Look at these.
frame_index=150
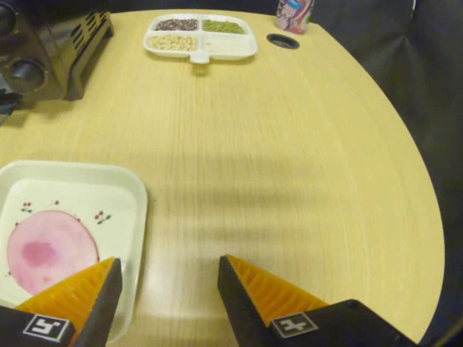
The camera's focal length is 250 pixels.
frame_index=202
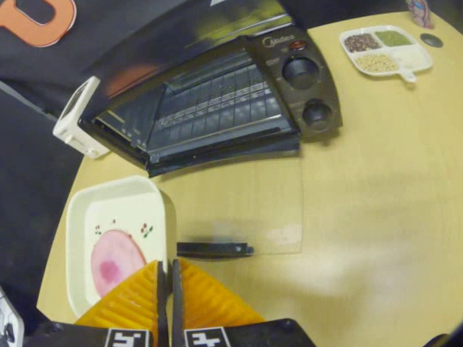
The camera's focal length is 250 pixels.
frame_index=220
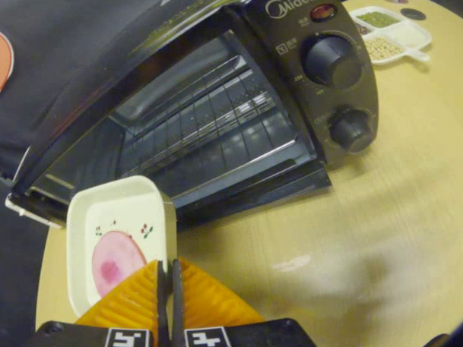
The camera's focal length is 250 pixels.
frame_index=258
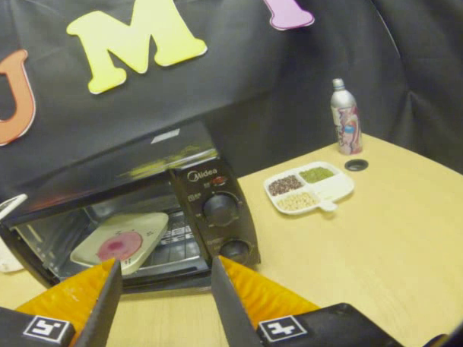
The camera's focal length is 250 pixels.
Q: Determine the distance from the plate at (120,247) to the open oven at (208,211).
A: Approx. 20.4 centimeters.
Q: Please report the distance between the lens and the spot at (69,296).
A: Approx. 8.1 centimeters.
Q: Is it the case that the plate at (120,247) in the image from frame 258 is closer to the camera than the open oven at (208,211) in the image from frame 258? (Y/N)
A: N.
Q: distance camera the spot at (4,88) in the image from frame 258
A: Approx. 45.4 centimeters.
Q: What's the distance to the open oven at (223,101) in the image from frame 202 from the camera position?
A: Approx. 40.5 centimeters.
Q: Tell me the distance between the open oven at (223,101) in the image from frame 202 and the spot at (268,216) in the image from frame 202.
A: Approx. 22.9 centimeters.
